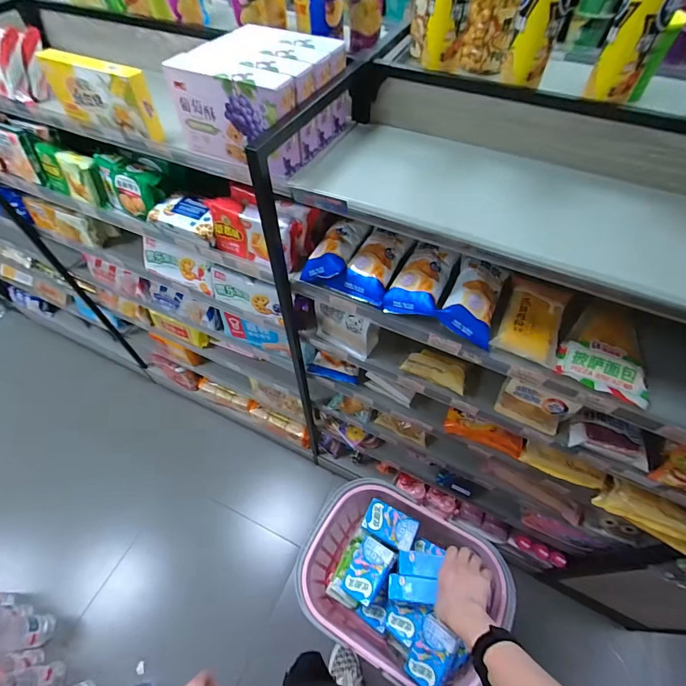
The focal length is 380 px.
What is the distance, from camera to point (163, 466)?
1.890m

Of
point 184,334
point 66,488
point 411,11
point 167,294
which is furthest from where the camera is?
point 66,488

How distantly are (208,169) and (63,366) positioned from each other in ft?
4.843

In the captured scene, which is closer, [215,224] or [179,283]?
[215,224]

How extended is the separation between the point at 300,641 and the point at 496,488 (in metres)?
1.147

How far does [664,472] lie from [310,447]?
3.841ft

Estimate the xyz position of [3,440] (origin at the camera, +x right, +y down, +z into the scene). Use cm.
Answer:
(-138.9, 40.1, 154.4)

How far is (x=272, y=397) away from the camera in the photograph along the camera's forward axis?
139.0cm

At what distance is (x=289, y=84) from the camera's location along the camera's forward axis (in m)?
0.539

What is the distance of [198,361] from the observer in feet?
4.852

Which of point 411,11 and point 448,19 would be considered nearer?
point 448,19

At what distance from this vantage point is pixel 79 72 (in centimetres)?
64.1

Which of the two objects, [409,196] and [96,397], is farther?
[96,397]

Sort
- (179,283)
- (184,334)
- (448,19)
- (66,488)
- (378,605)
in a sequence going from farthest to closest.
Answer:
1. (66,488)
2. (184,334)
3. (179,283)
4. (378,605)
5. (448,19)

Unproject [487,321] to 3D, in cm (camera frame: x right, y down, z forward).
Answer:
(24.0, -3.5, 62.5)

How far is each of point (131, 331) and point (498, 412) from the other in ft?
4.954

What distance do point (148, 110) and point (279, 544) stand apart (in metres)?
1.731

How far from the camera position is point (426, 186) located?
2.231 ft

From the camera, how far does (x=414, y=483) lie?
142.4 centimetres

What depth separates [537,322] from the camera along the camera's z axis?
24.53 inches

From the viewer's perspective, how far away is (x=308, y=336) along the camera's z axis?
0.897 meters

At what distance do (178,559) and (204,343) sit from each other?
1211mm

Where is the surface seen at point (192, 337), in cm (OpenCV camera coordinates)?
(-50.6, -1.9, 127.1)
